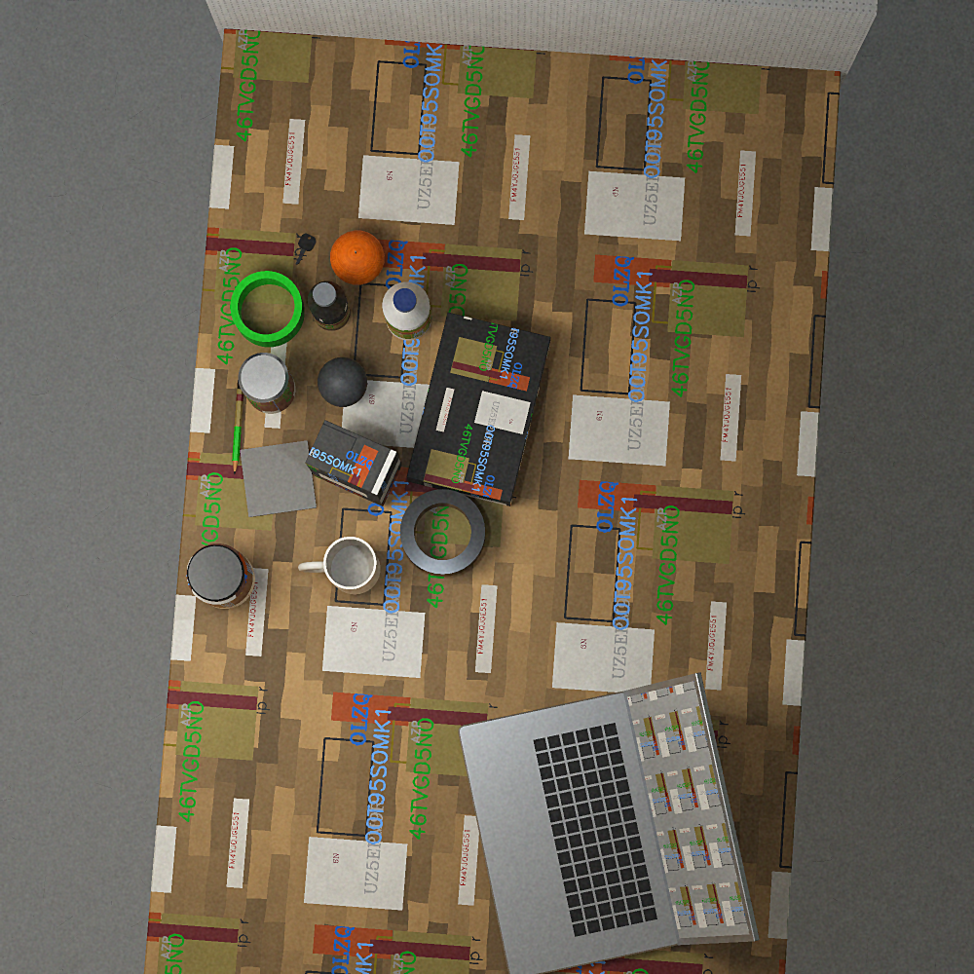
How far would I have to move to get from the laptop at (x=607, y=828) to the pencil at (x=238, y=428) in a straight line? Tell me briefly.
About 0.73 m, straight-line.
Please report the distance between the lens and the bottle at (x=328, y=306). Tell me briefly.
3.51 m, roughly.
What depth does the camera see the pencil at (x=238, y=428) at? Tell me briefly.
Roughly 3.62 m from the viewpoint.
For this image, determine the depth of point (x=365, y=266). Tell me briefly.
3.59 m or so.
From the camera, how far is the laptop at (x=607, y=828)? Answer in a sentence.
Its depth is about 3.56 m.
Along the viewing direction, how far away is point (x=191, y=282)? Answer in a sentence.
I'd estimate 4.55 m.
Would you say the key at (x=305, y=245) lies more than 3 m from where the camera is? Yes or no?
yes
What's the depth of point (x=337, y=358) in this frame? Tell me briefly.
Depth: 3.59 m.
